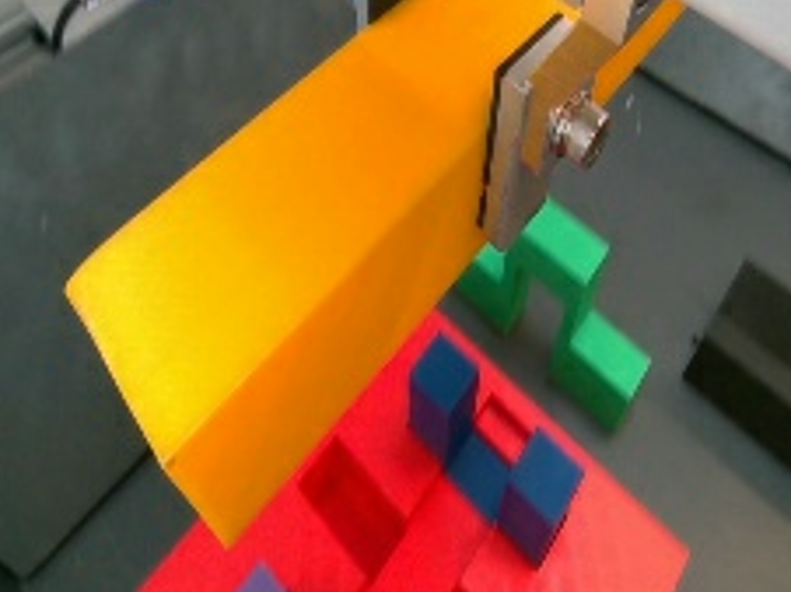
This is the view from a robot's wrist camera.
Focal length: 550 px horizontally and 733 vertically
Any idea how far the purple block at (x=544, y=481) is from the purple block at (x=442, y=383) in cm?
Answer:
approximately 6.8 centimeters
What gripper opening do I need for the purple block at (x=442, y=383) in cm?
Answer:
approximately 3.8 centimeters
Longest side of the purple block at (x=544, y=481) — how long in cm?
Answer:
approximately 5.3 centimeters
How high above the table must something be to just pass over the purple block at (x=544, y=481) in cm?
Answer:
approximately 10.9 centimeters
